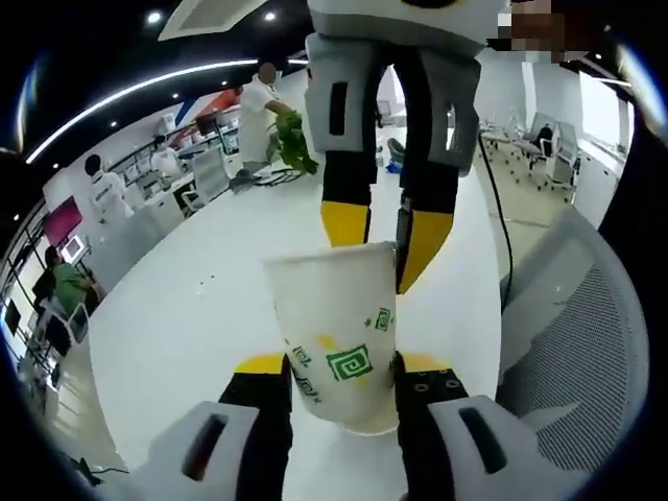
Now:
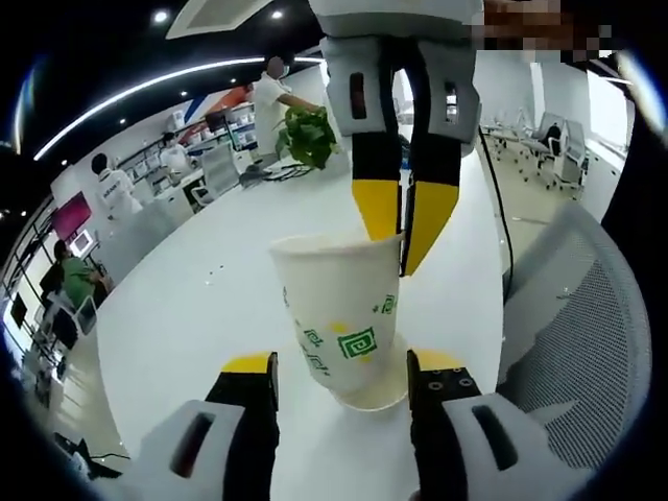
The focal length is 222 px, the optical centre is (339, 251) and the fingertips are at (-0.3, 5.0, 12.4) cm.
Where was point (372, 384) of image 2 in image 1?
[370, 411]
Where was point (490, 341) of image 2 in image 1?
[489, 348]
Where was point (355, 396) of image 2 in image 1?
[351, 422]
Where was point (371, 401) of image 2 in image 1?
[368, 426]
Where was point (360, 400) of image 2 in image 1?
[357, 426]
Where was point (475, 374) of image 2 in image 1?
[467, 379]
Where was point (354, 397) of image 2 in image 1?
[350, 423]
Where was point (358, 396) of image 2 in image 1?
[354, 422]
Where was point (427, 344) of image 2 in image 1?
[417, 348]
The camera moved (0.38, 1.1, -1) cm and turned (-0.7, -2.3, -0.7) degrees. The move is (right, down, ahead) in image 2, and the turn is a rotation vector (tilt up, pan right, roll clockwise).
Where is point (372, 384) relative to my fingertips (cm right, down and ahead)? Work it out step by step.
Match in image 1: (370, 411)
Lens distortion: too large to triangulate
Depth by eye ≈ 12.4 cm
Right of the camera ≈ 2.2 cm
Down from the camera ≈ 8.6 cm
Offset = (right, down, depth) − fingertips = (2.2, 8.6, 12.4) − (-0.3, 5.0, 12.4) = (2.5, 3.6, 0.0) cm
If I closed now, would that point be between the fingertips? no
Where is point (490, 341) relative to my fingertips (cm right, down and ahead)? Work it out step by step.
Match in image 1: (489, 348)
Lens distortion: too large to triangulate
Depth by eye ≈ 23.4 cm
Right of the camera ≈ 20.7 cm
Down from the camera ≈ 12.4 cm
Offset = (right, down, depth) − fingertips = (20.7, 12.4, 23.4) − (-0.3, 5.0, 12.4) = (21.0, 7.4, 11.0) cm
If I closed now, would that point be between the fingertips? no
